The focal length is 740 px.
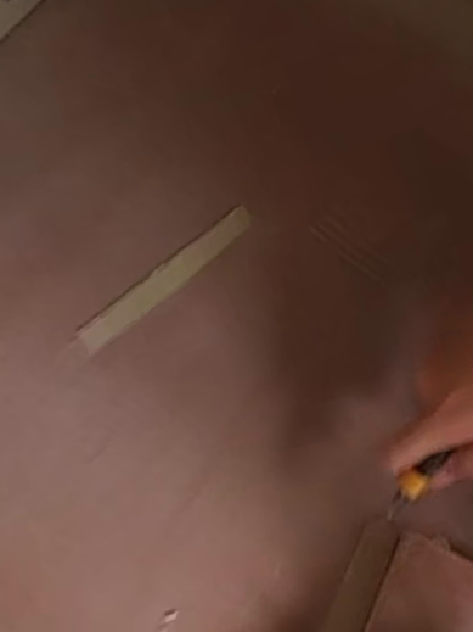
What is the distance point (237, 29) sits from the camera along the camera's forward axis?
2.140 feet

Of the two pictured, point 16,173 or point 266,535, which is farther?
point 16,173

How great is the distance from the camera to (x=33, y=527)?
0.461 m

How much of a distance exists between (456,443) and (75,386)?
10.00 inches

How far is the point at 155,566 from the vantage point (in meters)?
0.455

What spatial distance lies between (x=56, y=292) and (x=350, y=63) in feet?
1.077

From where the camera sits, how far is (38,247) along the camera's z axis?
532 millimetres

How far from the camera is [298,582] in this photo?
452mm

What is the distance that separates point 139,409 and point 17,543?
11.2 cm

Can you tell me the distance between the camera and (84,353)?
20.14 inches

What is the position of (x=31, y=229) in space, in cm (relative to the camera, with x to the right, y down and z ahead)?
(-14.8, -6.2, 53.6)

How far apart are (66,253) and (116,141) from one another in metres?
0.100

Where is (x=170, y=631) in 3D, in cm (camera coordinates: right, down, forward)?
(-4.0, 19.1, 44.1)

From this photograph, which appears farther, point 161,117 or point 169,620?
point 161,117

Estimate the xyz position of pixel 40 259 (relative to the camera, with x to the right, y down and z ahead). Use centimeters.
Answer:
(-14.0, -4.0, 53.0)

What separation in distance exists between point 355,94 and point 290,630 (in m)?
0.427

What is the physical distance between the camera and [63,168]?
0.553 metres

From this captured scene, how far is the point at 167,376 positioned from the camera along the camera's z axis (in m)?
0.498

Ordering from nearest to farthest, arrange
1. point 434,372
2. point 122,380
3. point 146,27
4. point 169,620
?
1. point 434,372
2. point 169,620
3. point 122,380
4. point 146,27

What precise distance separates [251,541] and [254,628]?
0.169ft

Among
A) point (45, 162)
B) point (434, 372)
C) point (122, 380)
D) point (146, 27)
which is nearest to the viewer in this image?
point (434, 372)

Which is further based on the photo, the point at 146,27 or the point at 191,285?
the point at 146,27

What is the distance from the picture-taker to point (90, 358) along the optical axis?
51.0 cm
